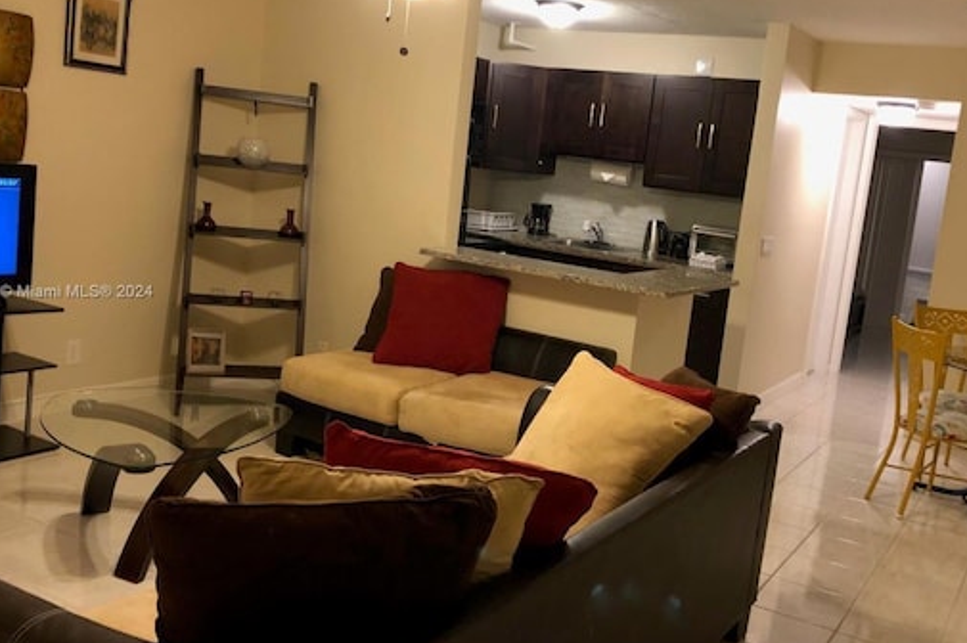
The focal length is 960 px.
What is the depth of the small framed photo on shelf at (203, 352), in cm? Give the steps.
Edge pixels: (206, 330), (206, 375)
True size ~ 23.7 cm
Apparent size = 375 - 330 = 45 px
Depth = focal length * true size / apparent size = 960 * 23.7 / 45 = 505.6 cm
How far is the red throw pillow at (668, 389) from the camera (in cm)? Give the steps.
Edge pixels: (618, 365), (712, 401)
True size ~ 28.2 cm
Apparent size = sqrt((712 - 618)**2 + (401 - 365)**2) = 101 px
Depth = focal length * true size / apparent size = 960 * 28.2 / 101 = 268.0 cm
